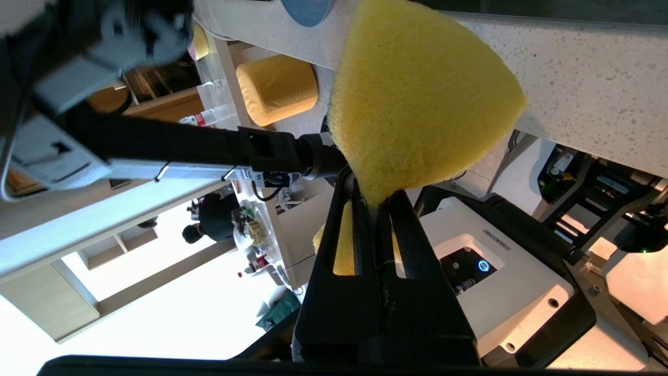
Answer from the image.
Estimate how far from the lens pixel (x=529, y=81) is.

Close to 31.2 centimeters.

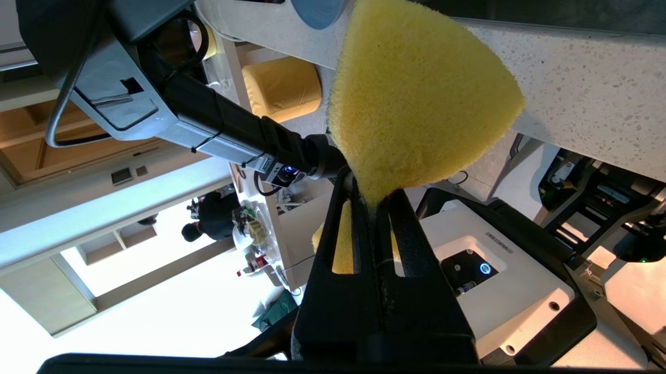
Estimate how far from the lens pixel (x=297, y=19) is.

Close to 65.0 centimeters.

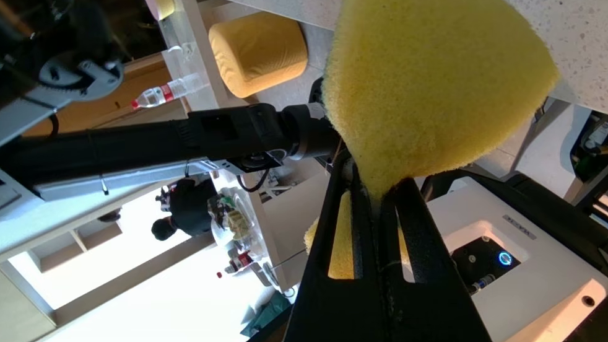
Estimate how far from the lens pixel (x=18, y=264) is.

Close to 354.1 centimeters.

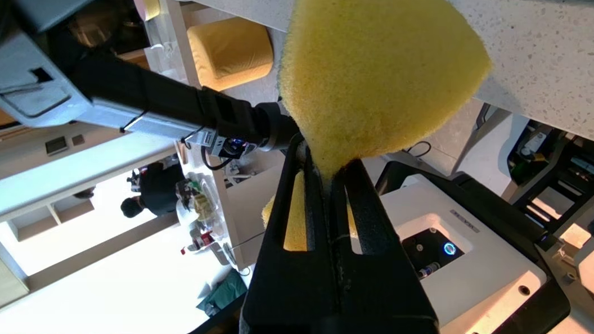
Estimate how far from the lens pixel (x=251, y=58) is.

Close to 230.4 centimeters.

